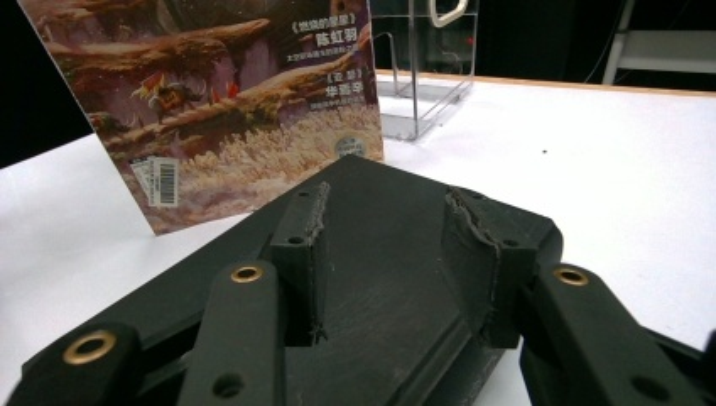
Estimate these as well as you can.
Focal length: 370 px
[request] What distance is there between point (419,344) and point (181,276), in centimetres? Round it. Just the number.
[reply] 12
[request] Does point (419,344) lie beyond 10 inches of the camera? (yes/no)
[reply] No.
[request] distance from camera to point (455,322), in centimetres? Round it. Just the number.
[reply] 14
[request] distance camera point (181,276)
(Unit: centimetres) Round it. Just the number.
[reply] 19
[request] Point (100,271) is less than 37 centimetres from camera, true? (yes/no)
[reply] Yes.
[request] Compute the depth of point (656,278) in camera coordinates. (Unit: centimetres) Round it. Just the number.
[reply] 19
